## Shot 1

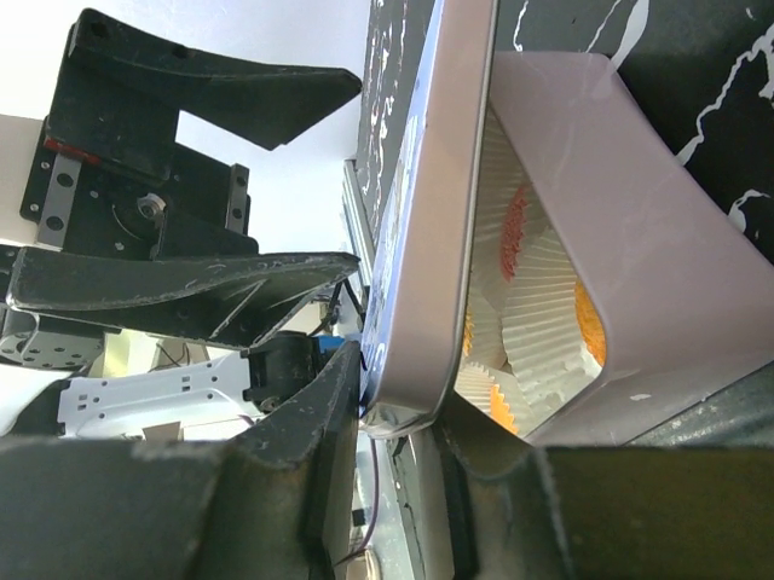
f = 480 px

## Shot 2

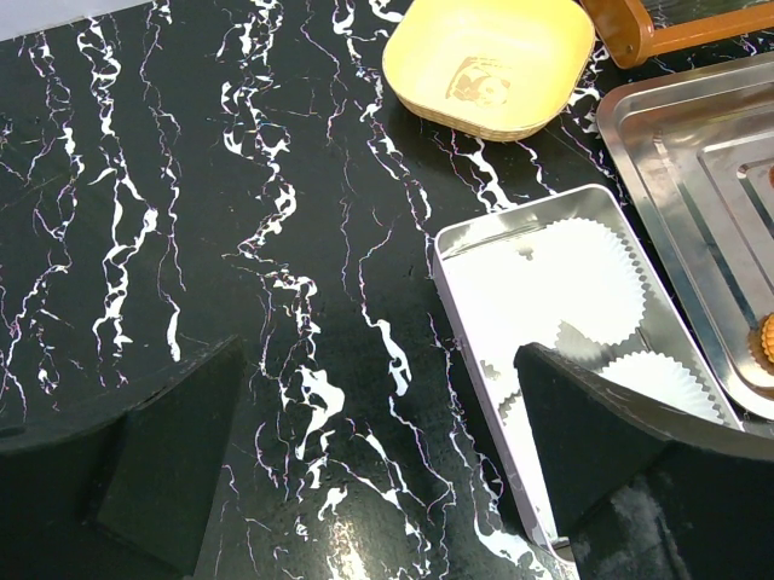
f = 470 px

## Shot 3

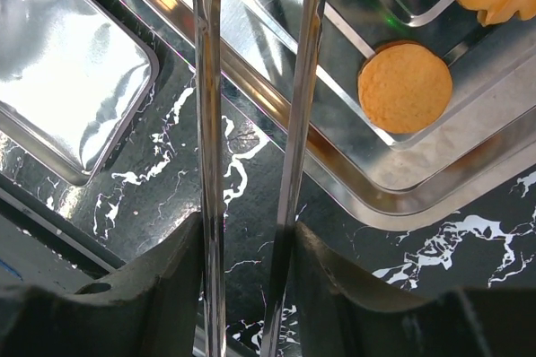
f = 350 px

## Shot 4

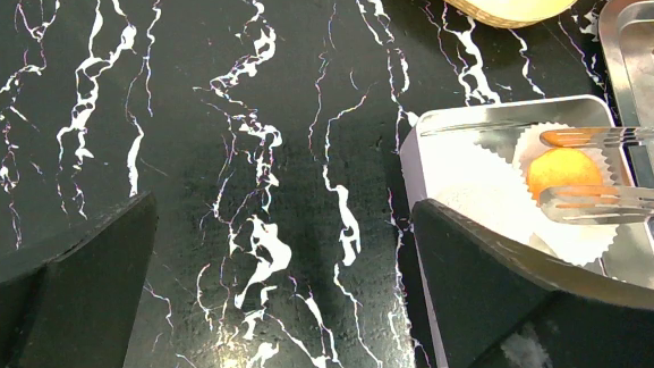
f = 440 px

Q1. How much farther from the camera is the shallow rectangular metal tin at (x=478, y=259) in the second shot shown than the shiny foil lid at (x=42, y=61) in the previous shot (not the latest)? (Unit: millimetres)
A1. 79 mm

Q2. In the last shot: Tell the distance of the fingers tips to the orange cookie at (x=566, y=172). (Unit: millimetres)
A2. 188 mm

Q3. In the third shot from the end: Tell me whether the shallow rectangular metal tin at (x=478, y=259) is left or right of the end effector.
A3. right

